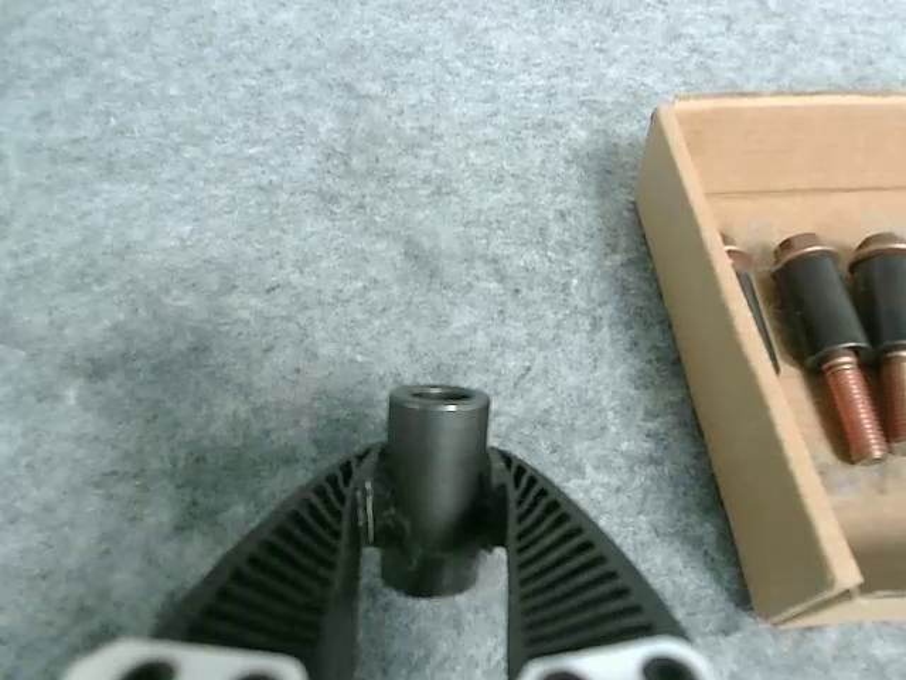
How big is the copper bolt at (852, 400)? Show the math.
Actual size ~ 3.2 cm
Opposite edges: (837, 353), (873, 463)
Size in pixels = sqrt((873 - 837)**2 + (463 - 353)**2) = 116 px
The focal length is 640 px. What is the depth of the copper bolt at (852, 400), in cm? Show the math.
Depth = focal length * actual size / size in pixels = 640 * 3.2 / 116 = 17.7 cm
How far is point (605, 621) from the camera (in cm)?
8.3
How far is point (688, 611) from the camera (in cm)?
15.8
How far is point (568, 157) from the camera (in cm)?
25.2
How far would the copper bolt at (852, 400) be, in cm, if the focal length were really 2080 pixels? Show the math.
Depth = focal length * actual size / size in pixels = 2080 * 3.2 / 116 = 57.4 cm
